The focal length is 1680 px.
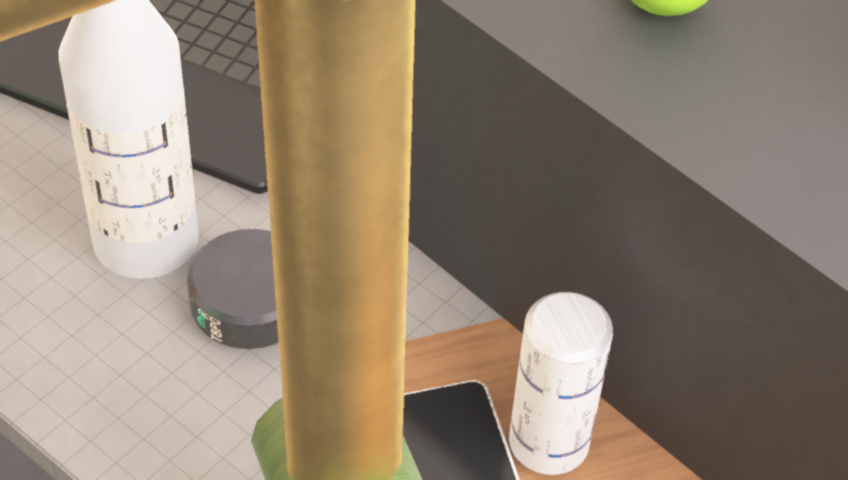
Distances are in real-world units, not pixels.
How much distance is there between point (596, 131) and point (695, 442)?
0.232 metres

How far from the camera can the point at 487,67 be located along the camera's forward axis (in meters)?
1.024

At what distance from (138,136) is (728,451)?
426 mm

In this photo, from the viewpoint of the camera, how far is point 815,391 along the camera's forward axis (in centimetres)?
95.6

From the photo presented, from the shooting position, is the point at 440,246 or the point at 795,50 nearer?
the point at 795,50

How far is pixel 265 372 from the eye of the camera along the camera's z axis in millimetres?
1142

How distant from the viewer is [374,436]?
0.848 m

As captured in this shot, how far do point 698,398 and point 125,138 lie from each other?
400 millimetres

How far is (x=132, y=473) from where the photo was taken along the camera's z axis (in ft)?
3.567

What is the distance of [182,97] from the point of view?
3.604ft

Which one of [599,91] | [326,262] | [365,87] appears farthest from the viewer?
[599,91]

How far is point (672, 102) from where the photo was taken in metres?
0.973

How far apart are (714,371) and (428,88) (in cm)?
25.8

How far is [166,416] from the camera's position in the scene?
1.116 metres

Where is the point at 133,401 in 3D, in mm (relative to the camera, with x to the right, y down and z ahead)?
(-195, 108, 1123)

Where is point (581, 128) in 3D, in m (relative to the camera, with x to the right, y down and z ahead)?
(0.093, -0.066, 0.986)

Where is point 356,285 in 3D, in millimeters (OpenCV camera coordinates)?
(-30, 20, 747)

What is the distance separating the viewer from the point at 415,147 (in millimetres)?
1139

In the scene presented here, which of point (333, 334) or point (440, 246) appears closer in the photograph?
point (333, 334)

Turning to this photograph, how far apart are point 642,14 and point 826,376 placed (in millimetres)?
246

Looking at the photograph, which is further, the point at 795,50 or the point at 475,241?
the point at 475,241

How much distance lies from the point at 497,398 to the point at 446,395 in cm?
3.6

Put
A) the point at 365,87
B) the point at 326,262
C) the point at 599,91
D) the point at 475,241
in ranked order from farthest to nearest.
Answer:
the point at 475,241 > the point at 599,91 > the point at 326,262 > the point at 365,87
